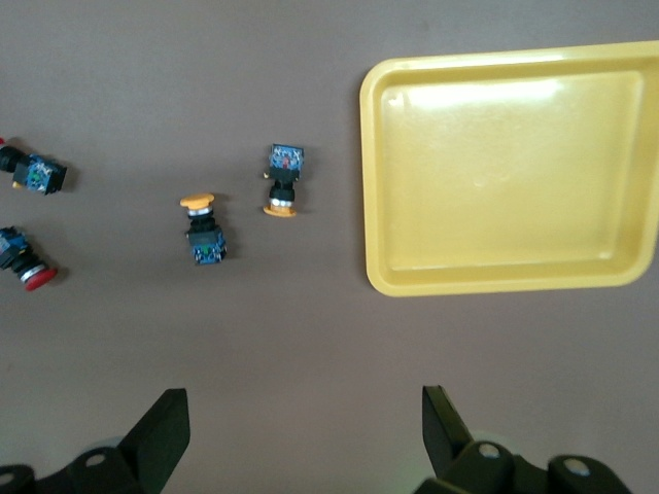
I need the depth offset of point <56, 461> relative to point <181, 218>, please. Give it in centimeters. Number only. 11.3
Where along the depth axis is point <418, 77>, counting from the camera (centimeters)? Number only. 42.4
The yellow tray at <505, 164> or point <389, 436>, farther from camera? point <389, 436>
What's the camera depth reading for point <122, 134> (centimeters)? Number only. 45.9
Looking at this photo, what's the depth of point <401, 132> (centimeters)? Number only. 45.1
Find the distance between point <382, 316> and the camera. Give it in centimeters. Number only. 51.8
